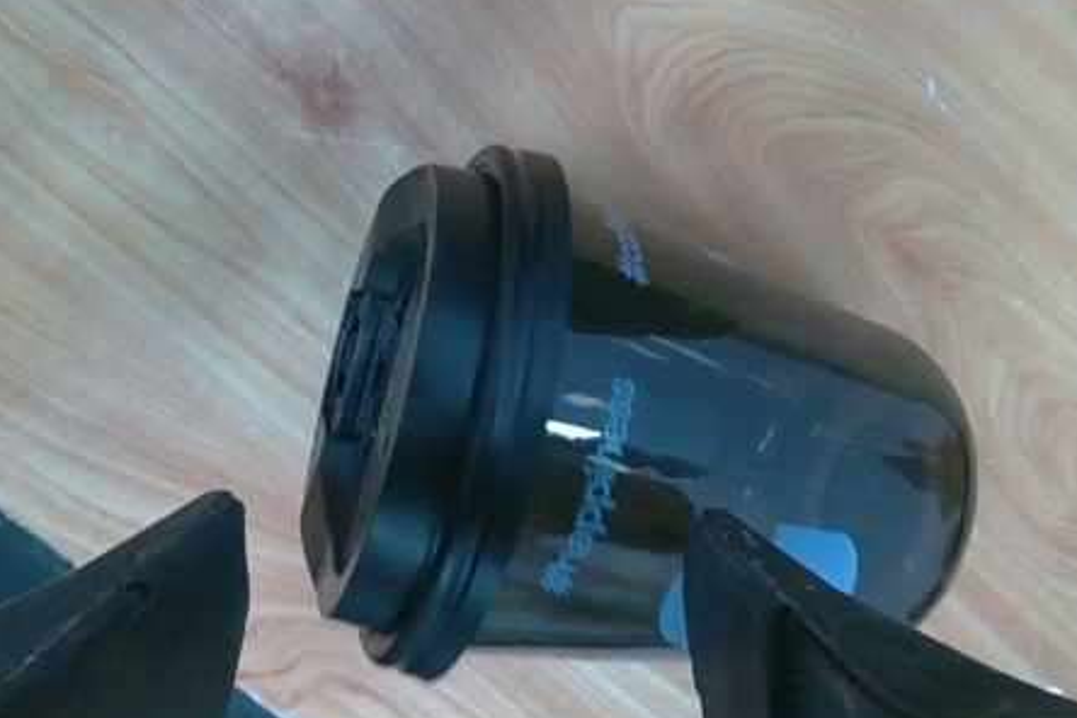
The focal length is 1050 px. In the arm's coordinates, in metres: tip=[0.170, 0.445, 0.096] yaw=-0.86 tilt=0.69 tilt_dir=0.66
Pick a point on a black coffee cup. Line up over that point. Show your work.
Black coffee cup: at (588, 386)
Going straight down, the gripper lands at: (462, 517)
Gap right in the image: about 0.018 m
Gap up in the image: about 0.019 m
Image right, in the arm's axes = (cos(yaw), sin(yaw)) = (cos(-0.86), sin(-0.86)) = (0.652, -0.758)
Image up, in the arm's axes = (-sin(yaw), cos(yaw)) = (0.758, 0.652)
Move = gap right * image right + gap up * image up = 0.018 * (0.652, -0.758) + 0.019 * (0.758, 0.652) = (0.026, -0.001) m
Target = tip + move = (0.170, 0.445) + (0.026, -0.001) = (0.196, 0.444) m
Length of the move = sqrt(0.026^2 + (-0.001)^2) = 0.026 m
Already lined up (within 0.02 m)? 0.026 >= 0.02, so no
